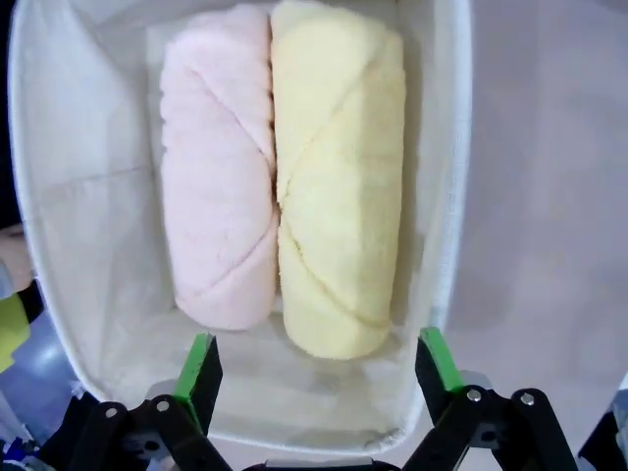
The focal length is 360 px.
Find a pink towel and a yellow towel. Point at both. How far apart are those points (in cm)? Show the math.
Pink towel: at (221, 178), depth ≈ 20.9 cm
Yellow towel: at (338, 186), depth ≈ 19.4 cm
Offset across the image ≈ 7.0 cm
Depth offset = 20.9 − 19.4 = 1.5 cm
Distance = √(offset across the image² + depth offset²) = √(7.0² + 1.5²) = 7.2 cm
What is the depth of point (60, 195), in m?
0.179
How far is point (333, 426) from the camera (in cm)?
19.6
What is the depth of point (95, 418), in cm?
8.0
